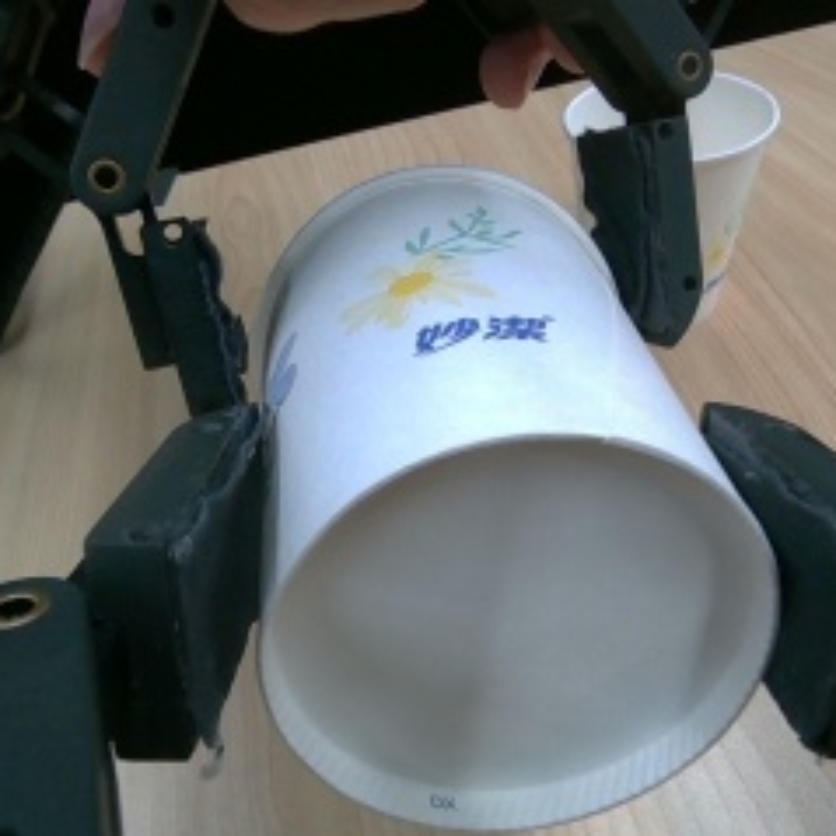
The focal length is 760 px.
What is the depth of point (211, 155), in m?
0.539
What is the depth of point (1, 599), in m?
0.065
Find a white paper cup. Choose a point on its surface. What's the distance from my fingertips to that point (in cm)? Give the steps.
Where the fingertips would meet: pixel (478, 463), depth: about 11.2 cm
White paper cup: pixel (519, 620), depth: about 7.6 cm
Forward = object depth - fingertip depth = 7.6 - 11.2 = -3.6 cm
Right of the fingertips: about 0.1 cm
Down from the fingertips: about 1.3 cm
Total distance = sqrt(forward^2 + right^2 + down^2) = sqrt((-3.6)^2 + 0.1^2 + 1.3^2) = 3.8 cm
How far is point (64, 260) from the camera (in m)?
0.413
